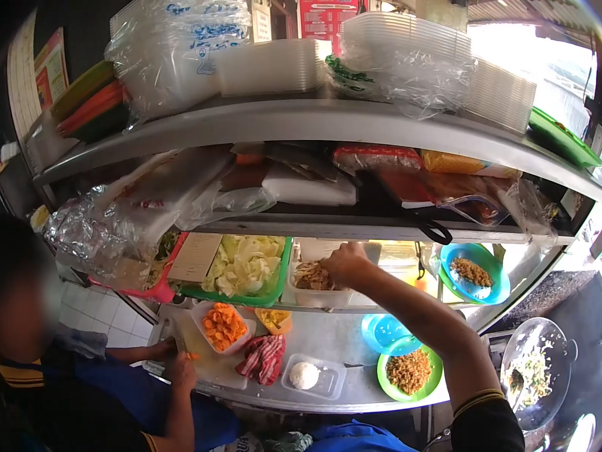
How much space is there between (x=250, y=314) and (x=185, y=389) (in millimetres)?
376

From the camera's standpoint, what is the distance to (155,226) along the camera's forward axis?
214 mm

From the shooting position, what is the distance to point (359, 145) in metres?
0.282

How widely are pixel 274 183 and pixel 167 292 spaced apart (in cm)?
35.7

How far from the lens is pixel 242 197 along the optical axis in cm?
26.6

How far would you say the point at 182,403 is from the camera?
386mm

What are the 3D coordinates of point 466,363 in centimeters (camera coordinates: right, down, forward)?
(22.9, 18.7, 21.5)

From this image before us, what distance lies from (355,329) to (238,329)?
381 millimetres

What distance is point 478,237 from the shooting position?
24.2 cm

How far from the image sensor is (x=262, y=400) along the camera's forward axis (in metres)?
0.548

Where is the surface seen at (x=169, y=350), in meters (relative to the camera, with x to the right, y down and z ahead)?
(-0.434, 0.400, 0.584)

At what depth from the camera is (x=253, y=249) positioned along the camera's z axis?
0.467 meters

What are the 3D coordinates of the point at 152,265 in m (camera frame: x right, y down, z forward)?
(-0.378, 0.097, 0.494)

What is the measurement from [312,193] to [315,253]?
27.5 cm

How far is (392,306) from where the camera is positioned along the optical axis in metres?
0.307

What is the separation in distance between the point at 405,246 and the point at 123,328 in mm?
2110

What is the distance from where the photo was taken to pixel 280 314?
0.750 meters

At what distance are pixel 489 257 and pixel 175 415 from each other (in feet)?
2.918
